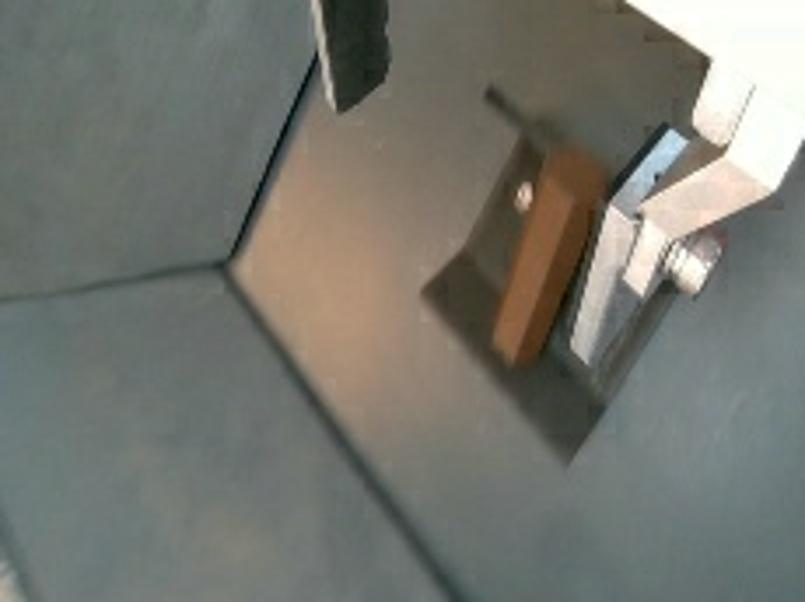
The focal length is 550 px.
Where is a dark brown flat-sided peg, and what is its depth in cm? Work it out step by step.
Pixel: (572, 187)
Edge pixels: (520, 247), (576, 268)
Span in the image = sqrt((576 - 520)^2 + (268 - 247)^2) = 60 px
Physical span ≈ 3.0 cm
Depth = focal length * physical span / span in the image = 550 * 3.0 / 60 = 27.5 cm
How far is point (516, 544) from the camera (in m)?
0.36
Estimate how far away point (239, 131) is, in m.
0.43
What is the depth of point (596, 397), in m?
0.33
